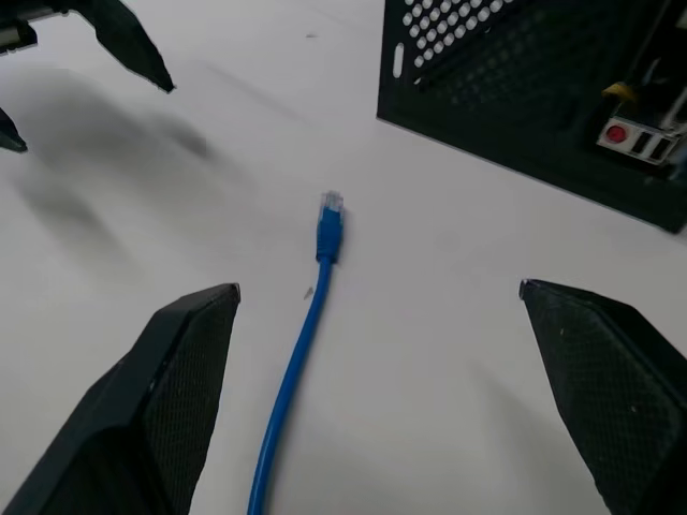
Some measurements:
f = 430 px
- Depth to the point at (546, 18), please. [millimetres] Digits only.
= 188
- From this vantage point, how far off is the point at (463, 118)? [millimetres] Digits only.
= 245
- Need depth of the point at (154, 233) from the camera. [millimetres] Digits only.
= 210
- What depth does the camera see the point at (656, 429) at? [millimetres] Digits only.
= 60
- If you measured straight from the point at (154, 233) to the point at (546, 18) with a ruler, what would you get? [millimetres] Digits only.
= 210
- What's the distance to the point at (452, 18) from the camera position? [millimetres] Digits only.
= 214
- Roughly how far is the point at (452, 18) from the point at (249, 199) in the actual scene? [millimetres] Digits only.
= 140
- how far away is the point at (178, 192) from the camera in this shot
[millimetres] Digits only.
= 230
